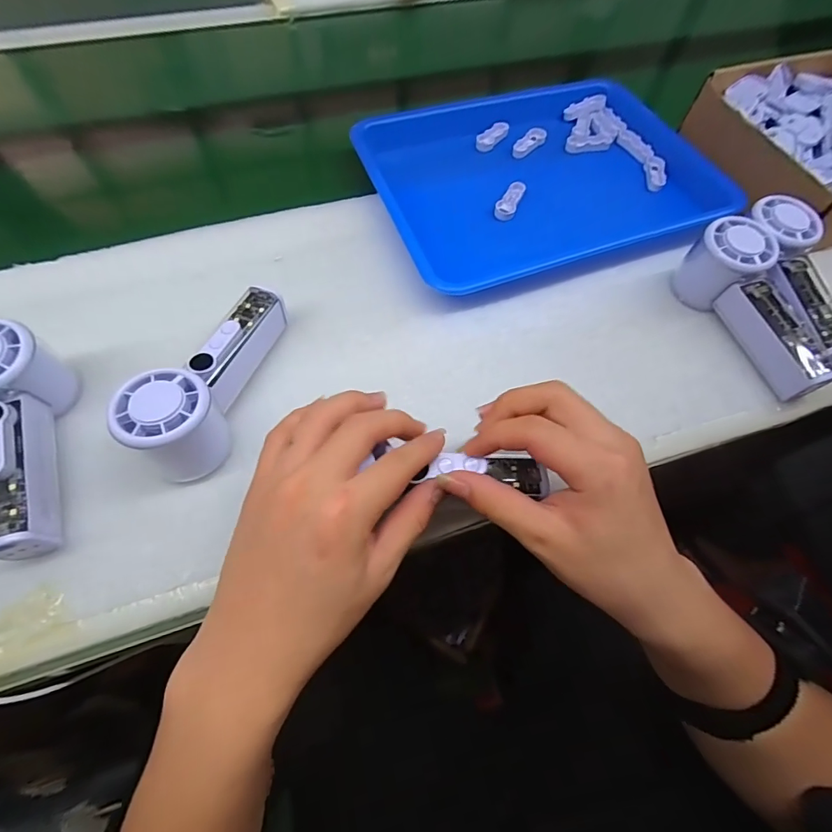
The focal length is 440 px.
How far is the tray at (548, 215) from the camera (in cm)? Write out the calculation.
Edges: (350, 133), (743, 207)
Actual size ≈ 41.6 cm
Size in pixels = √((743 - 350)² + (207 - 133)²) = 400 px
Depth = focal length × actual size / size in pixels = 440 × 41.6 / 400 = 45.8 cm
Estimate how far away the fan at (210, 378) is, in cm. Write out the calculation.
Edges: (114, 440), (284, 308)
Actual size ≈ 15.3 cm
Size in pixels = √((284 - 114)² + (440 - 308)²) = 215 px
Depth = focal length × actual size / size in pixels = 440 × 15.3 / 215 = 31.3 cm
